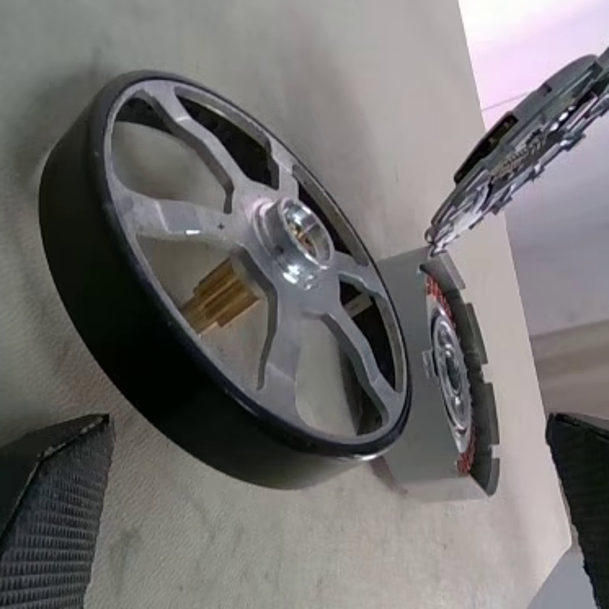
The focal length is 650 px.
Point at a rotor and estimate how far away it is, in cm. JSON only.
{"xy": [299, 317], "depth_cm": 12.6}
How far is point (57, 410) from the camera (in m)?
0.105
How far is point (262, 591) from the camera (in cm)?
14.9
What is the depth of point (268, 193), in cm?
13.2
